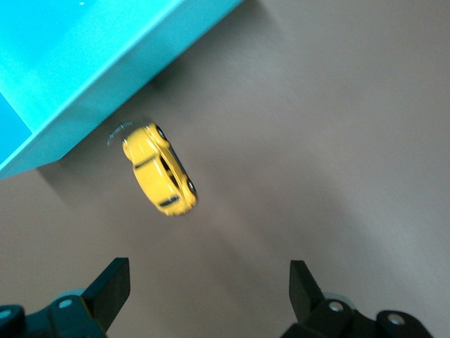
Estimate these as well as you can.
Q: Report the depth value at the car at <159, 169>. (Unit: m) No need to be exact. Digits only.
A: 0.29
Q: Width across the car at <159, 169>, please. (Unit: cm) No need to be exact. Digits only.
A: 5
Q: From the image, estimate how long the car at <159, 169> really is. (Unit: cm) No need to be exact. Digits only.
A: 11
